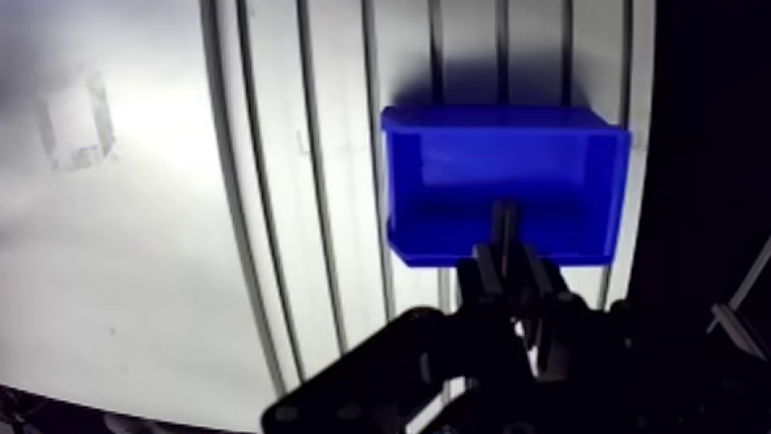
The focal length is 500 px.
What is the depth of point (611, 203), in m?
0.332
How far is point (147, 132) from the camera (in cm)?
38.0
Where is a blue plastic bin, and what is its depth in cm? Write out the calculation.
Position in the image: (538, 158)
Edge pixels: (390, 187), (624, 187)
Apparent size = 624 - 390 = 234 px
Physical size ≈ 17.0 cm
Distance = focal length · physical size / apparent size = 500 · 17.0 / 234 = 36.3 cm
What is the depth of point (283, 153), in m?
0.399
